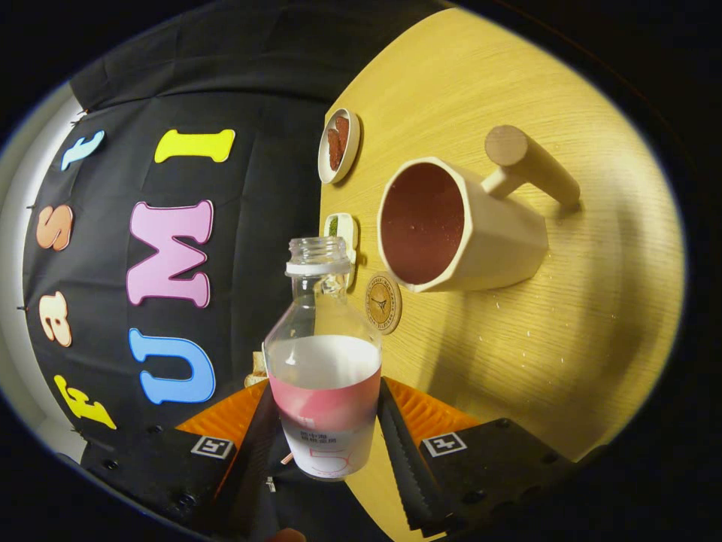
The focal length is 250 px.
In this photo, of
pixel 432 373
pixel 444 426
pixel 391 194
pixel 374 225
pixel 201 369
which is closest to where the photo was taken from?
pixel 444 426

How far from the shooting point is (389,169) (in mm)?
376

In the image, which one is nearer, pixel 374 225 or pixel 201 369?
pixel 374 225

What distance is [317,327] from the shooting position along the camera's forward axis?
0.10 m

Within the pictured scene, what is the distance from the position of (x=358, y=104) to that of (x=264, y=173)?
15.73 inches

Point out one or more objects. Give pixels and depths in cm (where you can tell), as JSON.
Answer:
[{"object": "uncapped clear plastic bottle", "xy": [323, 361]}, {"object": "round cork coaster", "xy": [383, 302], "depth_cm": 36.2}, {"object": "pale wood-grain bench", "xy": [520, 354], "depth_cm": 16.6}, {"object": "black cloth booth wall", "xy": [264, 196], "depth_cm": 69.5}, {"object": "cream faceted cup", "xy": [456, 226]}]

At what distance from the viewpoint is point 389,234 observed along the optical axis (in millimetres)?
148

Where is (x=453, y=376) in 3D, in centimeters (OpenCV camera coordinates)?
(10.2, 12.6, 22.8)

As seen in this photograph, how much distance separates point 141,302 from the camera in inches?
20.52

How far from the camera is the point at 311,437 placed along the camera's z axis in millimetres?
97

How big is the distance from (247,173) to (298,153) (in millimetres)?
195

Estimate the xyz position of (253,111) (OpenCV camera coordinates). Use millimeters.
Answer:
(-378, -709, 685)

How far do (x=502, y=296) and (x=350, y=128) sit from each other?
460 mm

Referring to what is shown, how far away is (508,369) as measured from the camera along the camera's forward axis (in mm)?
173

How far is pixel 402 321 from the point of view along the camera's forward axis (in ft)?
1.04

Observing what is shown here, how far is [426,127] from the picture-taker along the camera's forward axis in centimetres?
29.2

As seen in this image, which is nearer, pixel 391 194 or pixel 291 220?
pixel 391 194

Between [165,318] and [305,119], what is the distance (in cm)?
94.4
